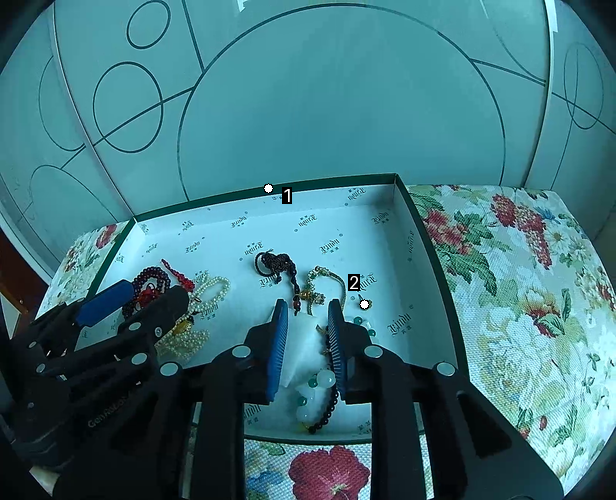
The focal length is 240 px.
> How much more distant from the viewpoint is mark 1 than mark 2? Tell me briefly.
7.0 cm, approximately.
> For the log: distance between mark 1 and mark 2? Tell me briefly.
Somewhere around 14.6 cm.
